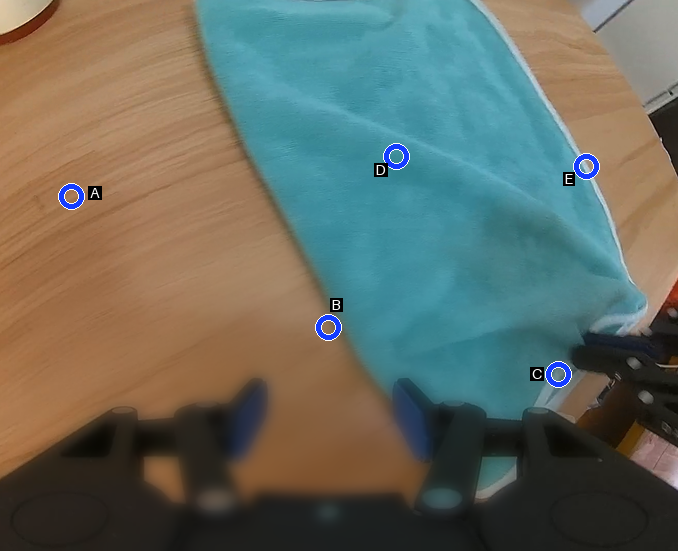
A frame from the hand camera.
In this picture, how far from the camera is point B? 0.187 meters
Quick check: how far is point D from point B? 0.100 meters
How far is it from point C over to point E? 0.182 meters
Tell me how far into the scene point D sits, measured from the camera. 0.203 meters
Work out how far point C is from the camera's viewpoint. 0.212 meters
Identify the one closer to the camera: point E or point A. Point A
